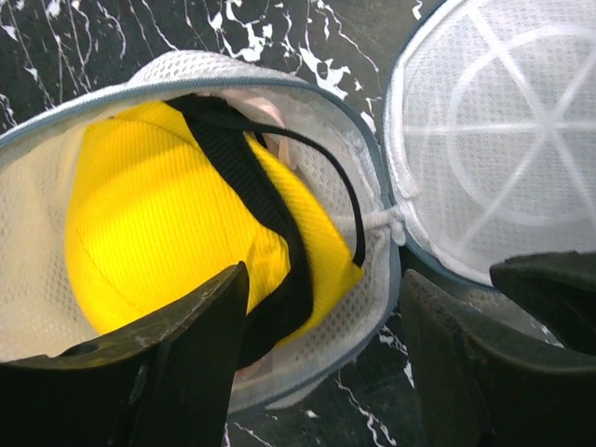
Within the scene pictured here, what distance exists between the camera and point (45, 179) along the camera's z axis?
0.532 ft

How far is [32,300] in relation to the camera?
16.7cm

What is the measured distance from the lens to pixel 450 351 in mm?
84

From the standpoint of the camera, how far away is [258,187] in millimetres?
152

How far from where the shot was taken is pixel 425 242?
0.671 feet

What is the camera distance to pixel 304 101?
0.535 ft

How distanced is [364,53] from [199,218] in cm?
13.1

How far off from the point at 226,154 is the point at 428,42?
12.2 cm

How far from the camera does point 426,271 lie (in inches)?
8.59

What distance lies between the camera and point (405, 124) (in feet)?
0.664

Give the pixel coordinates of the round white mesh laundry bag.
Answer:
(535, 140)

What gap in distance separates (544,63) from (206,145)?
16.0cm

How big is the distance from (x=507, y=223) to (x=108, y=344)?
18.0 cm

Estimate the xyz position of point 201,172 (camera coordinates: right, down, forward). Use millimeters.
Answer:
(-37, -20, 161)

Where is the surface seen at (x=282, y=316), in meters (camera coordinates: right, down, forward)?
(-0.006, 0.036, 0.155)

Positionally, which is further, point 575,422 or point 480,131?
point 480,131

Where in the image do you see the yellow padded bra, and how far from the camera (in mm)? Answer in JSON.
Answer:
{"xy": [154, 214], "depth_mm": 163}

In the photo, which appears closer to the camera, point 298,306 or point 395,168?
point 298,306
